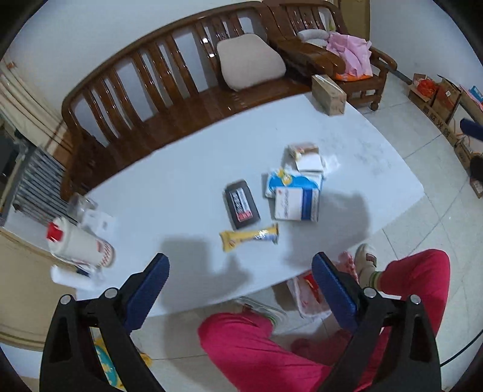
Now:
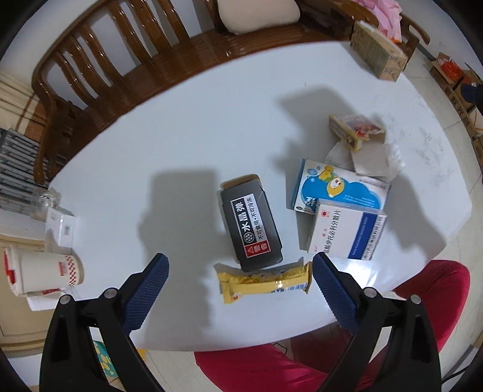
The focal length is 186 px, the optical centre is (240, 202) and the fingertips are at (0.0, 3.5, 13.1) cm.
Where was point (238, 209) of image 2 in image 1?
[234, 196]
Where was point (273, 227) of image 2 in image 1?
[254, 205]
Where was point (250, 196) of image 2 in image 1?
[240, 189]
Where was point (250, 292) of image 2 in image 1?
[241, 238]
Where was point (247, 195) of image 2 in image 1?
[239, 189]
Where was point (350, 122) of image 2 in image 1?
[297, 145]
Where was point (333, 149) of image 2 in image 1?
[288, 162]
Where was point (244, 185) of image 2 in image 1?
[237, 185]
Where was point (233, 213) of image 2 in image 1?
[231, 199]
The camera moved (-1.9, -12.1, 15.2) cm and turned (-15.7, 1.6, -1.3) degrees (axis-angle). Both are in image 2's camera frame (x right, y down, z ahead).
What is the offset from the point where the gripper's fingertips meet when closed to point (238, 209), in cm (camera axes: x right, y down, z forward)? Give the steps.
Same point in image 1: (234, 196)
Lens distortion: small
Without the rotation = (234, 196) rotated by (15.7, -1.6, 1.3) degrees = (229, 143)
Disparity in y = 143 − 209 = -66 px
Pixels from centre = 143 − 202 = -59 px
Depth = (focal length × move down − pixels from centre × move ahead) / disparity = (186 × (-12.1) − (-59) × 15.2) / (-66) = (-2250.6 − (-896.8)) / (-66) = -1353.8 / (-66) = 20.5 cm
Right of the camera = (x − centre x) × depth / focal length = (238 − 240) × 20.5 / 186 = -0.2 cm
Down from the camera = (y − centre y) × depth / focal length = (209 − 202) × 20.5 / 186 = 0.8 cm
From the fingertips = (right, down, depth) − fingertips = (-0.2, 0.8, 20.5) − (0.0, 3.5, 13.1) = (-0.2, -2.7, 7.4) cm
Is that point where the fingertips would close? no
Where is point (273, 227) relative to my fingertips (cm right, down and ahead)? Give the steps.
Same point in image 1: (254, 205)
Lens distortion: small
Without the rotation = (254, 205) rotated by (15.7, -1.6, 1.3) degrees = (250, 153)
Disparity in y = 153 − 227 = -74 px
Pixels from centre = 153 − 202 = -49 px
Depth = (focal length × move down − pixels from centre × move ahead) / disparity = (186 × (-12.1) − (-49) × 15.2) / (-74) = (-2250.6 − (-744.8)) / (-74) = -1505.8 / (-74) = 20.3 cm
Right of the camera = (x − centre x) × depth / focal length = (273 − 240) × 20.3 / 186 = 3.6 cm
Down from the camera = (y − centre y) × depth / focal length = (227 − 202) × 20.3 / 186 = 2.7 cm
From the fingertips = (right, down, depth) − fingertips = (3.6, 2.7, 20.3) − (0.0, 3.5, 13.1) = (3.6, -0.8, 7.2) cm
Is that point where the fingertips would close? no
